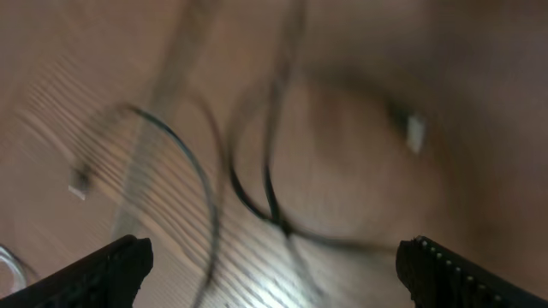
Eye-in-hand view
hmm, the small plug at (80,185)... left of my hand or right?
Confirmed: left.
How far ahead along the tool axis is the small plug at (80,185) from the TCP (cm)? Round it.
17 cm more.
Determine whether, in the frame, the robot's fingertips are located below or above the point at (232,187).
The robot's fingertips appear below the point at (232,187) in the frame.
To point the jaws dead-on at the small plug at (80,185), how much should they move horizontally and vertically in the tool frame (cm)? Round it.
It's 20 cm to the left and 8 cm down in the gripper's frame.
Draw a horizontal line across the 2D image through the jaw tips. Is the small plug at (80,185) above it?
Yes.
